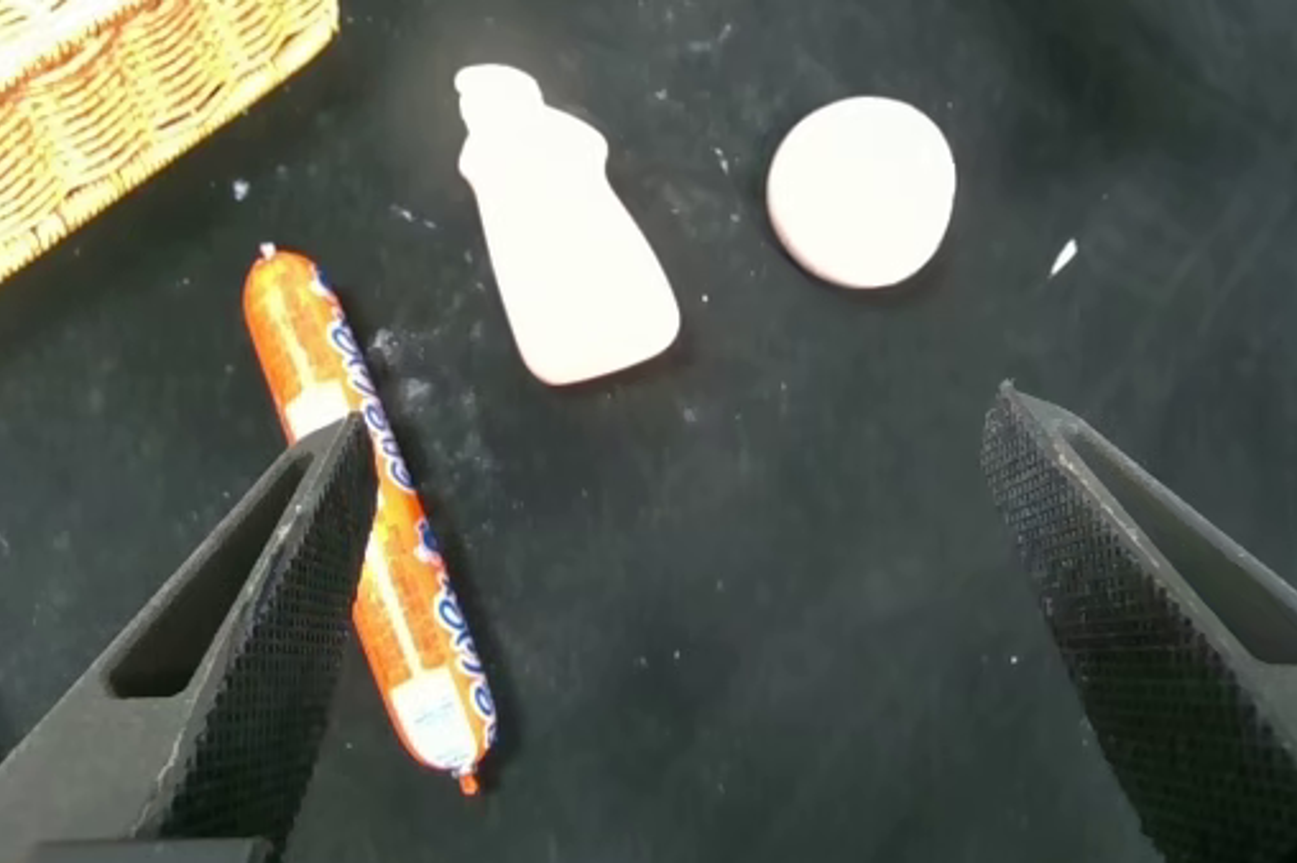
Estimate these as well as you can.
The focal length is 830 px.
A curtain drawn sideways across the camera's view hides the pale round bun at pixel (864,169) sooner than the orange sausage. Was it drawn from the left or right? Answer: right
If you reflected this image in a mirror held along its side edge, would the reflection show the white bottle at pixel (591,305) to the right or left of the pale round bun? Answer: right
